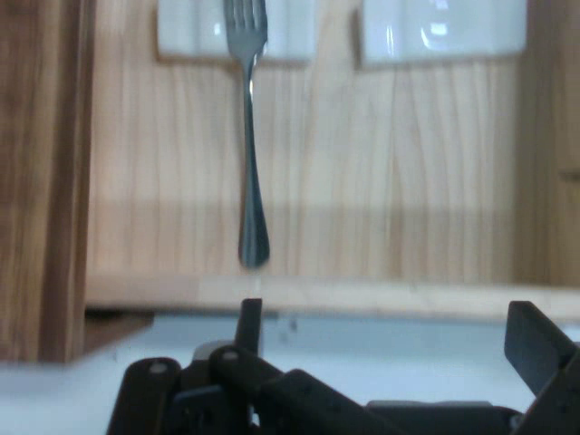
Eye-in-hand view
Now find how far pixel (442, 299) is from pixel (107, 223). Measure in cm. 23.8 cm
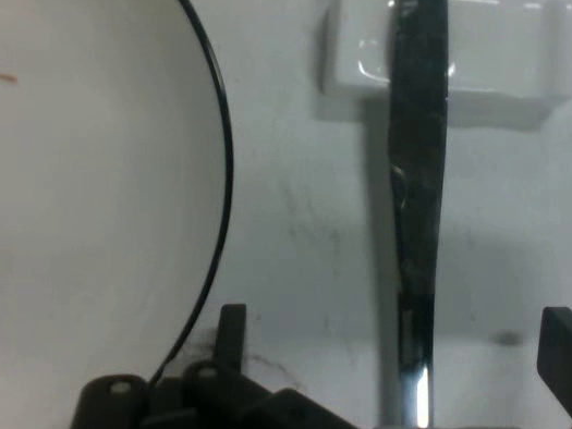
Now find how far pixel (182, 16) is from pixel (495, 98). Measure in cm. 9.5 cm
